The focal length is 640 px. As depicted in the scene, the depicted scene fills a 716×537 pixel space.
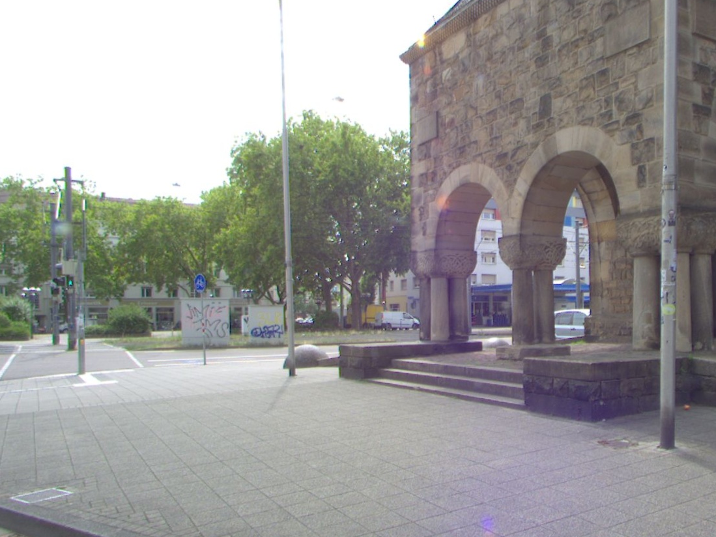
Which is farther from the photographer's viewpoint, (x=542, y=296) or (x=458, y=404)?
(x=542, y=296)

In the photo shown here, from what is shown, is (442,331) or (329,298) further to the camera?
(329,298)

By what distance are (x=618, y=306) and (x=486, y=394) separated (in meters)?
7.87

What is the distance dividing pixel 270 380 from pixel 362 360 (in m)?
2.29

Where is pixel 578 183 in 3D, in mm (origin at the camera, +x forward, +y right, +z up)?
(10769, 3817, 1425)

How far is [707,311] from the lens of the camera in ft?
26.3

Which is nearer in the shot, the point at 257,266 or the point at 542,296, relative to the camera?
the point at 542,296

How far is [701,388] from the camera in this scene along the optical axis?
24.3 feet

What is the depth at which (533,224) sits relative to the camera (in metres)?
10.8

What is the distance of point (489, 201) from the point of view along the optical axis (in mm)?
13154

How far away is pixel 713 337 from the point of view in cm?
801

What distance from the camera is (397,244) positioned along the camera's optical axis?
193 feet

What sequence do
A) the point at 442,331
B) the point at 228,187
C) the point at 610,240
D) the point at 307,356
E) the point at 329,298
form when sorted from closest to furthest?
1. the point at 442,331
2. the point at 610,240
3. the point at 307,356
4. the point at 329,298
5. the point at 228,187

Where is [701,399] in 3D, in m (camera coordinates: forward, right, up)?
(7.42, 4.32, -1.57)

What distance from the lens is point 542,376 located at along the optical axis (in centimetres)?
760

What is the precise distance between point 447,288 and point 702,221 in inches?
243

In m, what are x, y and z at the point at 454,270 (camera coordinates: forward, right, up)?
(13.33, 2.04, -0.03)

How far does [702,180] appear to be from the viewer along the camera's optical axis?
799 centimetres

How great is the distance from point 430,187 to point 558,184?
3380 millimetres

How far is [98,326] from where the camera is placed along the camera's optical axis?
5418 cm

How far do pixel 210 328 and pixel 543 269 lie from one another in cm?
2195

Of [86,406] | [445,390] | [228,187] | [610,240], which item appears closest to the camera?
[445,390]

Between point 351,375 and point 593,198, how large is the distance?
25.9 ft
